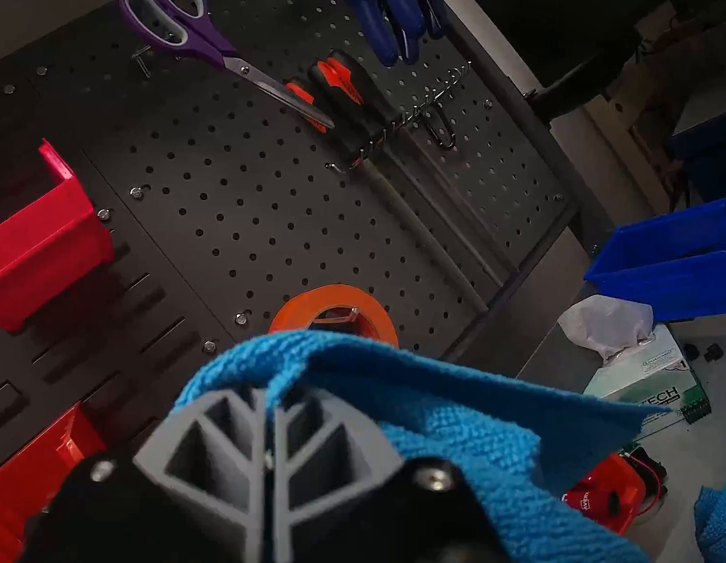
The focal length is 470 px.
(1) From this vantage point, how far off is point (46, 190)?
Solution: Approximately 0.359 m
(2) Estimate depth: the pegboard at pixel (255, 204).
Solution: Approximately 0.447 m
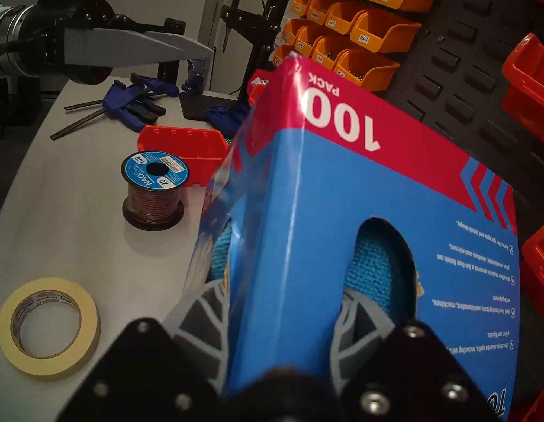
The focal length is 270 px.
(3) From this vantage point, how far off is point (476, 119)?
Solution: Approximately 0.333 m
(4) Estimate depth: point (340, 336).
Solution: Approximately 0.073 m
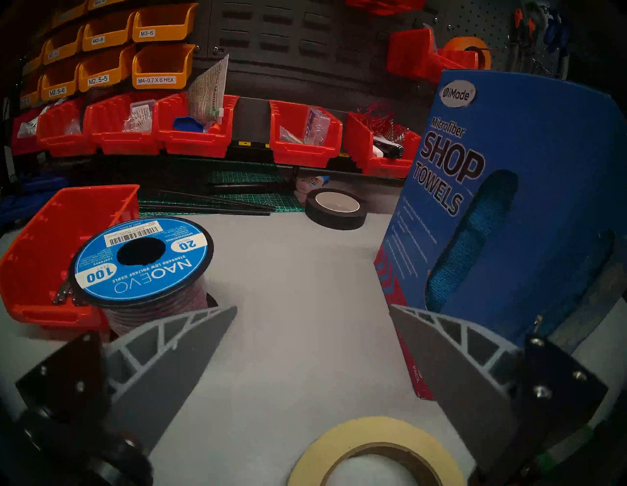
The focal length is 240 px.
(5) From this vantage point, how far off is point (313, 429)?
Solution: Approximately 0.155 m
(6) Estimate depth: point (435, 178).
Solution: Approximately 0.201 m
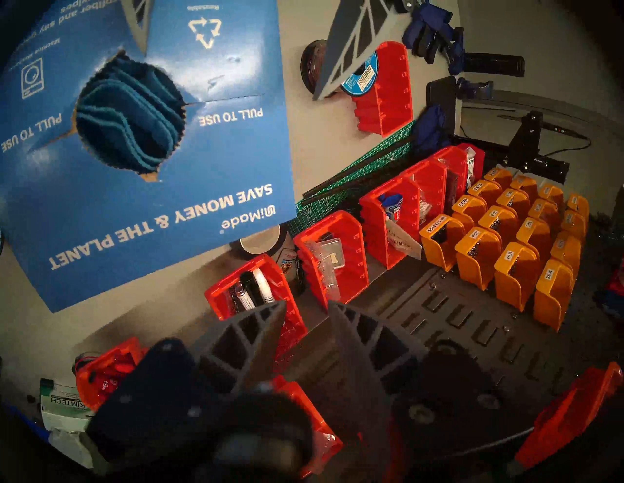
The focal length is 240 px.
(7) From this vantage point, how far off is point (369, 176)?
Solution: Approximately 0.566 m
(8) Estimate depth: the shop towel at pixel (128, 118).
Solution: Approximately 0.112 m
